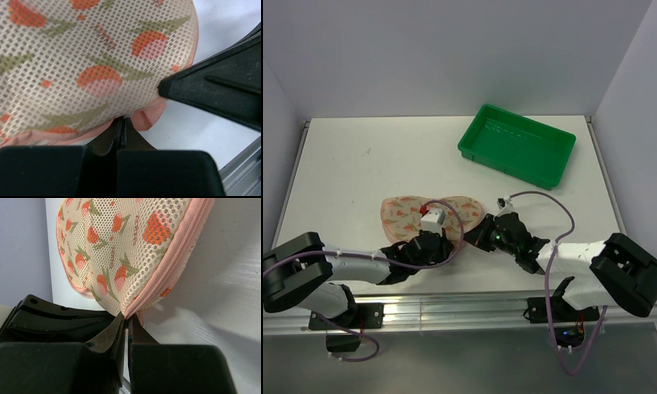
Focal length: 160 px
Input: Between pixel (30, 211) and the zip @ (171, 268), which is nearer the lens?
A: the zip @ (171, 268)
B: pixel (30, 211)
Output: A
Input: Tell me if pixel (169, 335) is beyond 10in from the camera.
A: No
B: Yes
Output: A
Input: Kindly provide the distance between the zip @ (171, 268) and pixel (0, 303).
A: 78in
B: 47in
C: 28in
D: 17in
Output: C
